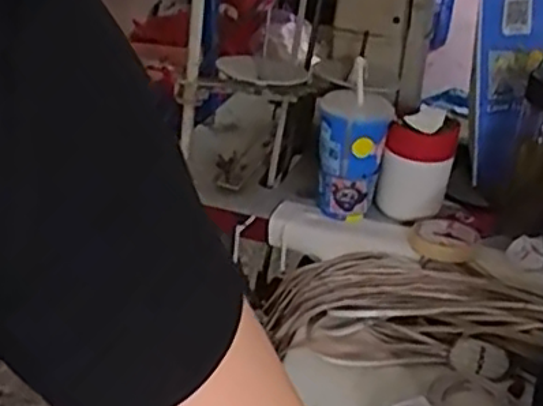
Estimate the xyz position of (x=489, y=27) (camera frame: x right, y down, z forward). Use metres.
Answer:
(0.319, -0.256, 1.135)

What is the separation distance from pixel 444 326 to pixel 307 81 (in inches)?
18.81

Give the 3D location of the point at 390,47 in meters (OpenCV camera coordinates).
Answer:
(0.182, -0.237, 1.187)

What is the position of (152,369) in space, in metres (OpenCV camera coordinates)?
(-0.044, 0.062, 0.287)

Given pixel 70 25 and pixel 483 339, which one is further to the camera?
pixel 483 339

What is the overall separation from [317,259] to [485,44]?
1.323ft

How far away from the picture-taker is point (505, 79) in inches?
42.30

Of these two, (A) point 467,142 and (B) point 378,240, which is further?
(A) point 467,142

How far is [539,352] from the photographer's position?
828 mm

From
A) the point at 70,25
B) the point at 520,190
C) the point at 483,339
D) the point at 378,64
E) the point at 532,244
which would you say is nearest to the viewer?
the point at 70,25

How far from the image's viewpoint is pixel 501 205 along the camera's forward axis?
3.681 ft

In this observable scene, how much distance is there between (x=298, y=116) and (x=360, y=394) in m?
0.551

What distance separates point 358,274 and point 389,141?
19.1cm

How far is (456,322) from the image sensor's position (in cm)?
88.0

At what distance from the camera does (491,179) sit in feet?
3.685

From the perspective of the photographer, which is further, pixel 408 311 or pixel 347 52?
pixel 347 52

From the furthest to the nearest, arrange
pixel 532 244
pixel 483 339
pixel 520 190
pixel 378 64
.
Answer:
pixel 378 64 → pixel 520 190 → pixel 532 244 → pixel 483 339

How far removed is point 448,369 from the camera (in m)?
0.853

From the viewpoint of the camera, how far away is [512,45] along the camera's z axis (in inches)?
42.30

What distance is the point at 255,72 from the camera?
3.565ft

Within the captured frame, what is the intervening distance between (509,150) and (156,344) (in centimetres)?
88.1

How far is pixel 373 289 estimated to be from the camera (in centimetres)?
93.2
